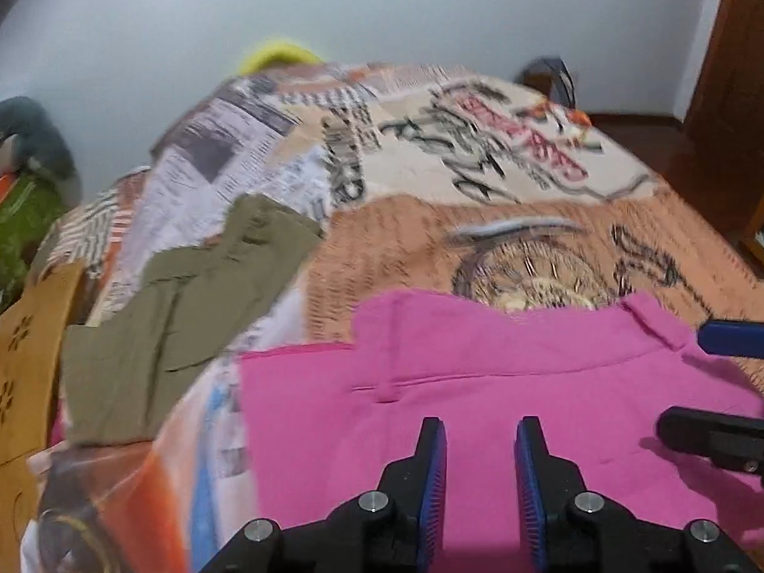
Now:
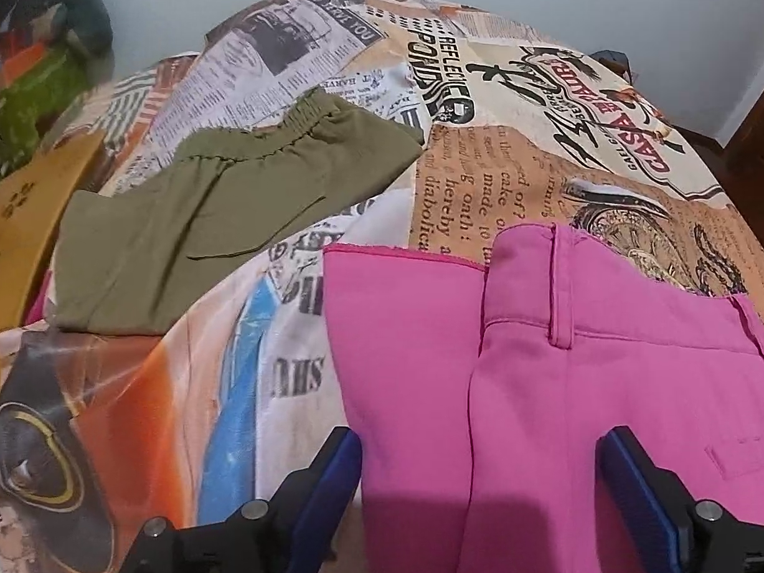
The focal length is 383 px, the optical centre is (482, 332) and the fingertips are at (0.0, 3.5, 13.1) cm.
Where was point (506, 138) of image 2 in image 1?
[396, 206]
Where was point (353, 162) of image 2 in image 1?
[277, 260]
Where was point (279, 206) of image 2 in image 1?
[225, 313]
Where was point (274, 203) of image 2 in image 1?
[222, 311]
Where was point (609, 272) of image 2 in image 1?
[441, 322]
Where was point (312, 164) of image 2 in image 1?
[248, 268]
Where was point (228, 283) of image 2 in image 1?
[194, 390]
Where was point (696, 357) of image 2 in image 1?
[554, 381]
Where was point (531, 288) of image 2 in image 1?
[364, 358]
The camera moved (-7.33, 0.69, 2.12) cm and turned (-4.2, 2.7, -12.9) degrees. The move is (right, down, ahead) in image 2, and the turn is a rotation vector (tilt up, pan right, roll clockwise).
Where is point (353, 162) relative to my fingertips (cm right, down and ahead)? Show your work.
In image 1: (277, 260)
Lens distortion: too large to triangulate
Depth by eye: about 26.5 cm
Right of the camera: about -10.0 cm
Down from the camera: about -13.3 cm
Offset = (right, down, depth) - fingertips = (-10.0, -13.3, 26.5) - (0.0, 3.5, 13.1) = (-10.0, -16.8, 13.4) cm
Would closing now pinch that exact spot? no
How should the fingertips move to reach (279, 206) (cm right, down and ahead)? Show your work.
In image 1: (225, 313)
Lens distortion: too large to triangulate
Depth by eye: about 25.0 cm
Right of the camera: about -15.4 cm
Down from the camera: about -9.6 cm
Offset = (right, down, depth) - fingertips = (-15.4, -9.6, 25.0) - (0.0, 3.5, 13.1) = (-15.4, -13.1, 11.9) cm
Would closing now pinch that exact spot? no
